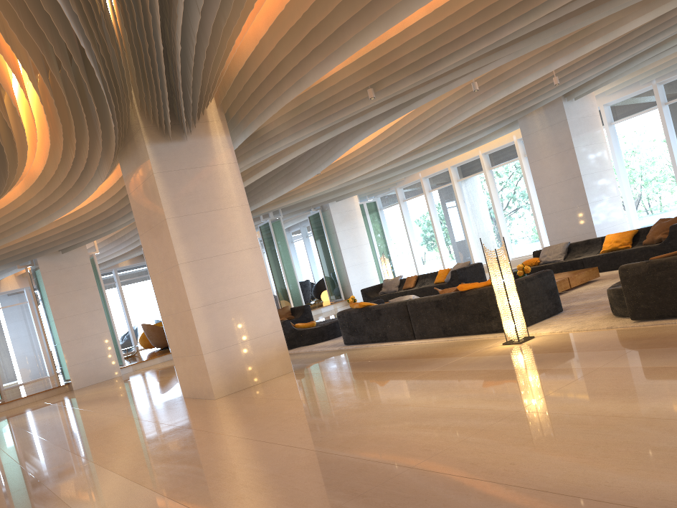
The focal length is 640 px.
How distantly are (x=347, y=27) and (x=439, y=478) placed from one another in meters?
4.96

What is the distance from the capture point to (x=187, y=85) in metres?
7.46

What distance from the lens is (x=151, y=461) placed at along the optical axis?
19.0ft

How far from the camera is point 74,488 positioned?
5.57m

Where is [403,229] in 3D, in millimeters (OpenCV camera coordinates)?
(2339, -860, 22912)

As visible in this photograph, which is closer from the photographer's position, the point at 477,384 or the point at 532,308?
the point at 477,384

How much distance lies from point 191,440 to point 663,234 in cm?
835

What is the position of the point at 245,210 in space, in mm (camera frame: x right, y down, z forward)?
(-1332, -619, 9212)

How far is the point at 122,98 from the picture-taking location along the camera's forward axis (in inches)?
320

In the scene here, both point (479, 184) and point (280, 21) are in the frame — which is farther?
point (479, 184)

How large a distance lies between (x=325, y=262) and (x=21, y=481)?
1611 centimetres

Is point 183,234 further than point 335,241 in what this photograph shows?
No

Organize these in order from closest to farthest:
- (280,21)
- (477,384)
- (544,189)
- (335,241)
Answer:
(477,384), (280,21), (544,189), (335,241)

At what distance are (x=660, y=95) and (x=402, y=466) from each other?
538 inches

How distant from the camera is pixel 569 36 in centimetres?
962

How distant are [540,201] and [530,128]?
1683mm

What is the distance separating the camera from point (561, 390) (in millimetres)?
4521

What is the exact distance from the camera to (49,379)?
2098cm

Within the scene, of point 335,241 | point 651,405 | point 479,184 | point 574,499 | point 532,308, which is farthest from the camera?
point 335,241

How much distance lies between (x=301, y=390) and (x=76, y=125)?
5050mm

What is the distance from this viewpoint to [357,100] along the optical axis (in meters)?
9.47

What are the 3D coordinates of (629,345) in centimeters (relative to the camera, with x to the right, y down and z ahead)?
(248, 78, 533)

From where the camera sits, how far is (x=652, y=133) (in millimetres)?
14960
